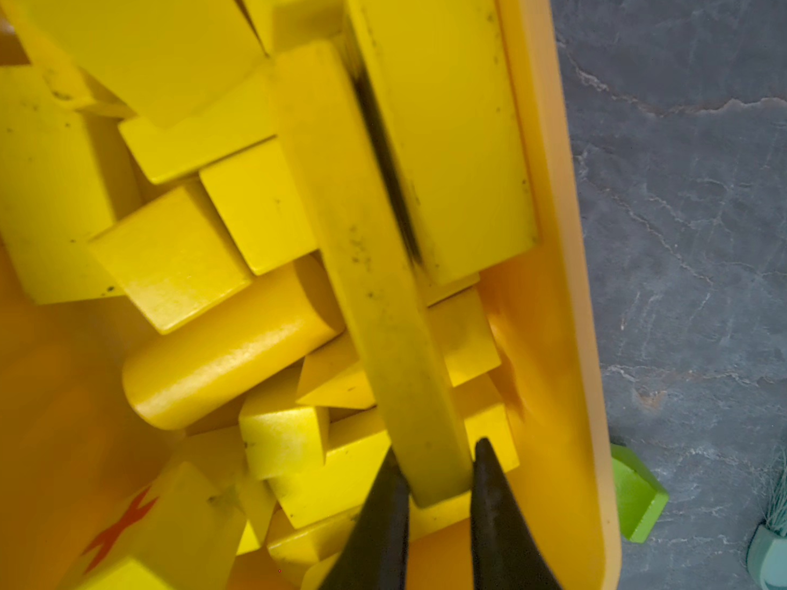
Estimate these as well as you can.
in-plane offset from the gripper's centerline to the long yellow bar at (x=362, y=259) (cm):
left: 1, up: 6
